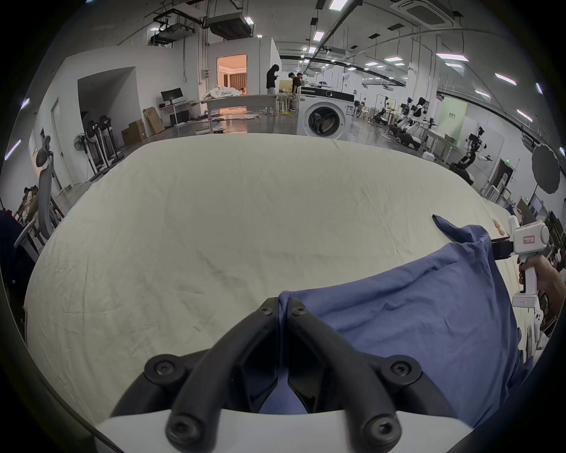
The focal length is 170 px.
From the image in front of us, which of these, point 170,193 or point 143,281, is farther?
point 170,193

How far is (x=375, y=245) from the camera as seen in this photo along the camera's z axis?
0.234 m

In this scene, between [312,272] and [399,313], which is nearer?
[399,313]

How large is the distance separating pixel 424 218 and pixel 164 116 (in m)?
6.430

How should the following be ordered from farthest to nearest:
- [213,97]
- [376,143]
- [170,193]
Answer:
[376,143] > [213,97] > [170,193]

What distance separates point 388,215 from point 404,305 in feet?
0.698

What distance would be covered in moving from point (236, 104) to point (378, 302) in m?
1.938

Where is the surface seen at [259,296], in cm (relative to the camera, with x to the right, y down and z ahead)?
(-2.6, 7.7, 17.3)

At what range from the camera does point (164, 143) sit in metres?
0.602

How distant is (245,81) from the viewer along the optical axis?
459.2 centimetres

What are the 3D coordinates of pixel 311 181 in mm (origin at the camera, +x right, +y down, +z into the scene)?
(62, -101, 358)

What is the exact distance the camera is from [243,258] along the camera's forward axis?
208mm

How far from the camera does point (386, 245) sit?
0.235 meters

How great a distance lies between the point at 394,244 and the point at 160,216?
411 millimetres

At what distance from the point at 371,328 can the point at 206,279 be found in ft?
0.600

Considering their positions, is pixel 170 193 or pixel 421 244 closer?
pixel 421 244

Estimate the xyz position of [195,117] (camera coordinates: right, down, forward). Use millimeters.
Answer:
(-3117, -3862, 4524)

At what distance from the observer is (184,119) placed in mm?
4097

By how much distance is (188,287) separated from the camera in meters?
0.171

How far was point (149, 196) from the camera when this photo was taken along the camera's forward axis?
295 mm

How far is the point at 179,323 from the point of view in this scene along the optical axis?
0.454 feet

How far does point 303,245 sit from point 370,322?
0.135m

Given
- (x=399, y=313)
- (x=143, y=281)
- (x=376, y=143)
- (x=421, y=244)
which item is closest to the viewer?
(x=399, y=313)
